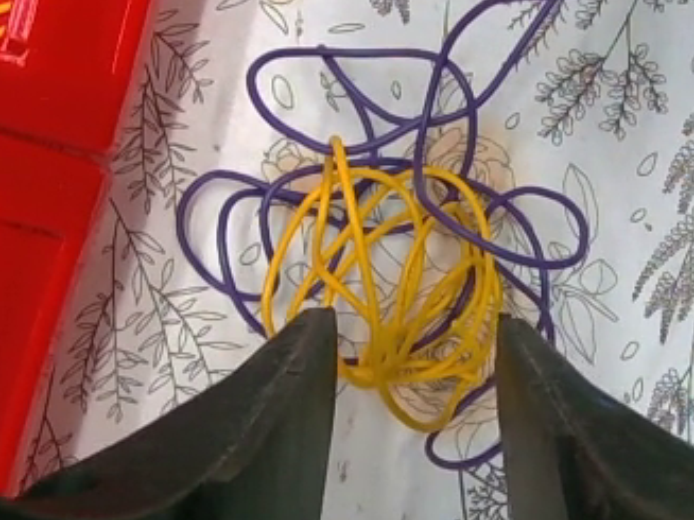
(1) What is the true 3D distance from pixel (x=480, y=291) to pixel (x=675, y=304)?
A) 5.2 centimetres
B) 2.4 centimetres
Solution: A
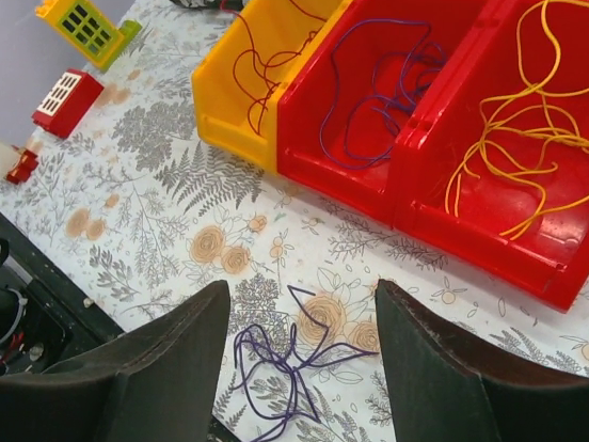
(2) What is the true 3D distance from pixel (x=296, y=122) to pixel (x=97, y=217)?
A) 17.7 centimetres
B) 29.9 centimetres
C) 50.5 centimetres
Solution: B
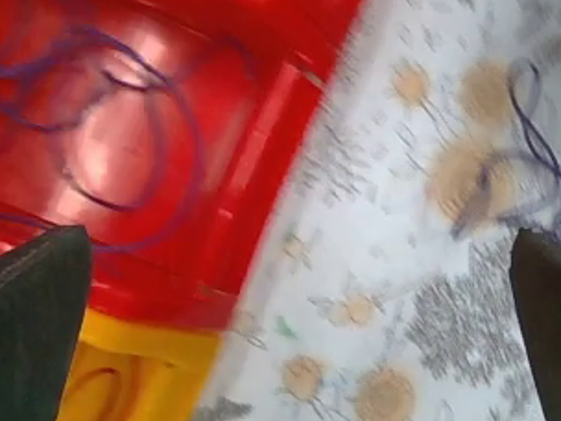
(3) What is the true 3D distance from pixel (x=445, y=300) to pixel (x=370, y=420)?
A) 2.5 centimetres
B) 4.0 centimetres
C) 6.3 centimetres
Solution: C
